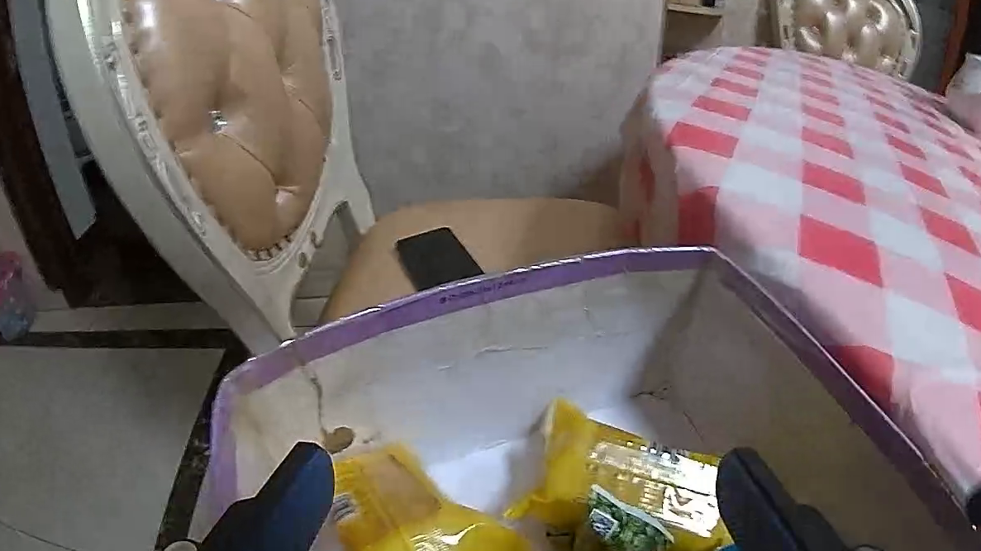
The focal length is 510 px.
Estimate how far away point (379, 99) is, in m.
1.033
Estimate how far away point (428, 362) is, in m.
0.231
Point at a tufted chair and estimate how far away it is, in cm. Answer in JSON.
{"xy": [218, 85], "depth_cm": 35.6}
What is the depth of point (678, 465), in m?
0.231
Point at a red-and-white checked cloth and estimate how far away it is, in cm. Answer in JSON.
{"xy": [904, 234], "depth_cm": 27.7}
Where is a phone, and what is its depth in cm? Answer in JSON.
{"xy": [441, 254], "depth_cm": 62.1}
